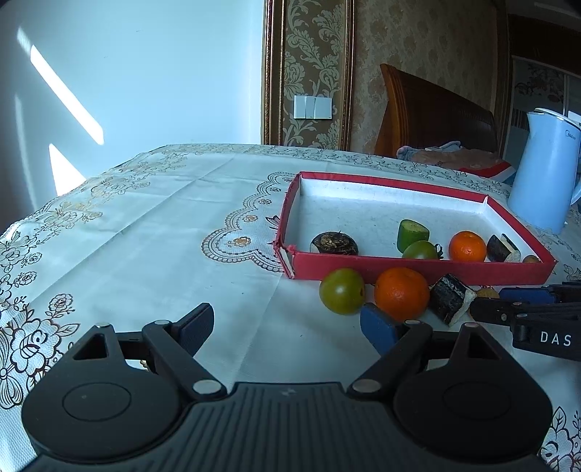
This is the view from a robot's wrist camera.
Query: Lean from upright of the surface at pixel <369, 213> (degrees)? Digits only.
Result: 87
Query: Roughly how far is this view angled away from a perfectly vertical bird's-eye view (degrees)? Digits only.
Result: 60
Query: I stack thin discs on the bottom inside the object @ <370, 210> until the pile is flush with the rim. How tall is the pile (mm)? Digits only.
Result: 31
